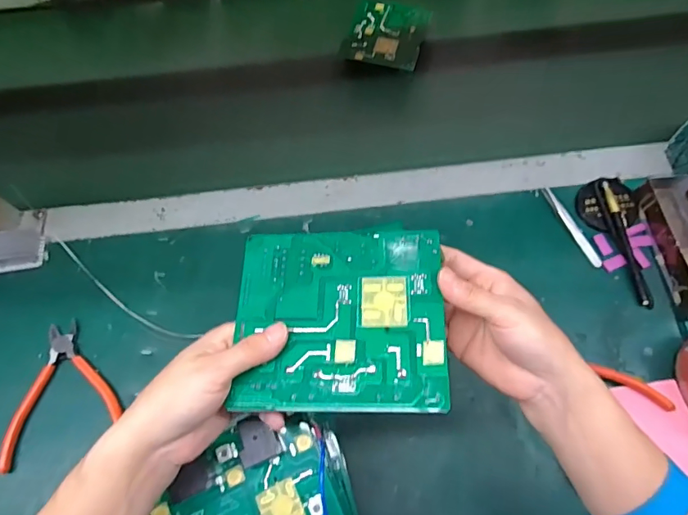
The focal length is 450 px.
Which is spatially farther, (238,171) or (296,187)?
(238,171)

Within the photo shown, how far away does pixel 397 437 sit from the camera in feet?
1.482

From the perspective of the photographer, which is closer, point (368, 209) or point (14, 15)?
point (368, 209)

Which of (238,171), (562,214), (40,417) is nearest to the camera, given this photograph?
(40,417)

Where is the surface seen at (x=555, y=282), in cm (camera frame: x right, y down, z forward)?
(24.0, 2.7, 50.9)

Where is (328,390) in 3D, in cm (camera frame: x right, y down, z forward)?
(-0.9, 7.9, 27.1)

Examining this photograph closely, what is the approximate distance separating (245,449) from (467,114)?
1.689 ft

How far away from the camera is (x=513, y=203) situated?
547 millimetres

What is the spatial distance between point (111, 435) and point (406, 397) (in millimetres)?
164

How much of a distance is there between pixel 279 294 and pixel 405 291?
0.270 ft

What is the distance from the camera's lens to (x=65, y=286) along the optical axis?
1.766ft

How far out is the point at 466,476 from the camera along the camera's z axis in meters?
0.438

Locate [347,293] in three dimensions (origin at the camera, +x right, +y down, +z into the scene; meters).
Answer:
(0.003, 0.023, 0.294)

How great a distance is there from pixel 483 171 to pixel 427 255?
12.39 inches

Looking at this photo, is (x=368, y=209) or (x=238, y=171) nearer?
(x=368, y=209)

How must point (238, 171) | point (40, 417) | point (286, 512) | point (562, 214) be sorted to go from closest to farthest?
1. point (286, 512)
2. point (40, 417)
3. point (562, 214)
4. point (238, 171)

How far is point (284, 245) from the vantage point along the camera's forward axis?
12.33 inches

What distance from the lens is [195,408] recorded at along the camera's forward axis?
25.7 centimetres

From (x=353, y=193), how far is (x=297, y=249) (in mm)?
275

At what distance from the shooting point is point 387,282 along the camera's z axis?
293 mm

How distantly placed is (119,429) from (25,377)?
12.62 inches

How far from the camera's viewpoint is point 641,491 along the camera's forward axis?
0.255 meters

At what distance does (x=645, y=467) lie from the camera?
0.256m
